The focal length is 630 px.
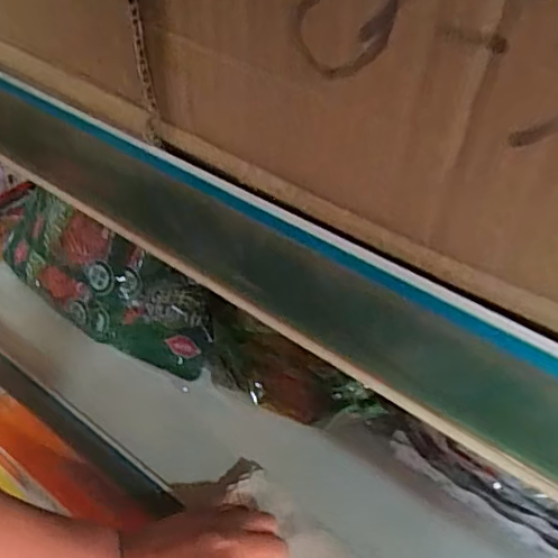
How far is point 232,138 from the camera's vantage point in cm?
26.9

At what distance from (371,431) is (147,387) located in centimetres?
21.3

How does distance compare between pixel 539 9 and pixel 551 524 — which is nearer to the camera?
pixel 539 9

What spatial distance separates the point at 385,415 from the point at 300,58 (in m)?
0.394

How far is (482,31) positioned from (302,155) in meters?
0.081

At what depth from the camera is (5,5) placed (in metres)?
0.296

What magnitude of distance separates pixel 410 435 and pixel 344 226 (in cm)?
34.2

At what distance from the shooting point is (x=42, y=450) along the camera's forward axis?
68.4cm

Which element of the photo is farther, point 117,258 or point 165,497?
point 117,258

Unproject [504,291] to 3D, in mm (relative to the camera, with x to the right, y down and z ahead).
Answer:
(72, 5, 228)

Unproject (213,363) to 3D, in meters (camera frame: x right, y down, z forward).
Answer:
(-0.066, 0.083, 0.613)

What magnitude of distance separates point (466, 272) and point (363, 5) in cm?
9.3

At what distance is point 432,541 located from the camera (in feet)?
1.733

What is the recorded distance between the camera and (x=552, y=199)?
202 millimetres

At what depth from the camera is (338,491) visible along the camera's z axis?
21.83 inches

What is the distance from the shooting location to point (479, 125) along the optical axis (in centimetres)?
19.8

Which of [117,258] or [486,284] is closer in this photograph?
[486,284]

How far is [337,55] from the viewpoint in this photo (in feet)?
0.693

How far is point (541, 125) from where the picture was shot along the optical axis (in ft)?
0.619

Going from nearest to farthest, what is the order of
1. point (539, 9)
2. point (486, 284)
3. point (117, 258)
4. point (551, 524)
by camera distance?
point (539, 9), point (486, 284), point (551, 524), point (117, 258)

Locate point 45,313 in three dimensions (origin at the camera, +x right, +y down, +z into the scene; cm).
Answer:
(-26.2, 3.9, 67.1)

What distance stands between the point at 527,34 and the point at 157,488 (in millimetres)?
457

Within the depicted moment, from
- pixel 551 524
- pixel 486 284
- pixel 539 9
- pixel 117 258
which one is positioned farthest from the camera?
pixel 117 258
